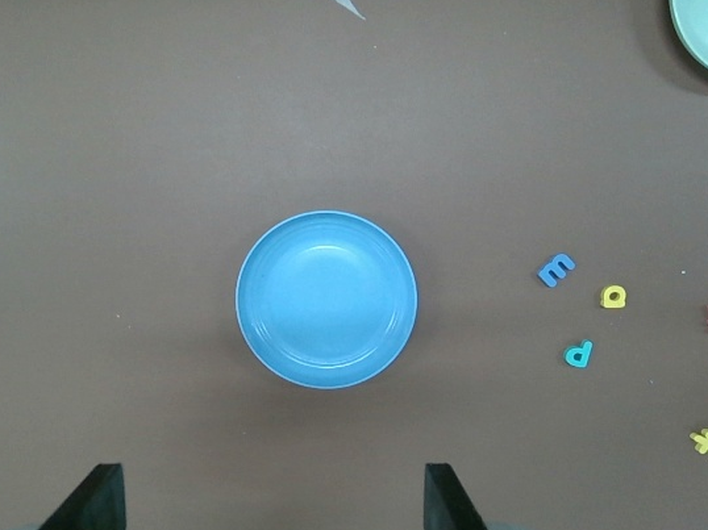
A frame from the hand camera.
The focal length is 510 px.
**Question:** Find the true width of the blue plate near x=325, y=286. Measure in cm. A rough figure will do. Just the number.
**Answer:** 20

**Question:** Depth to the blue plate near x=325, y=286, please. Measure in cm. A rough figure will do. Just the number.
**Answer:** 57

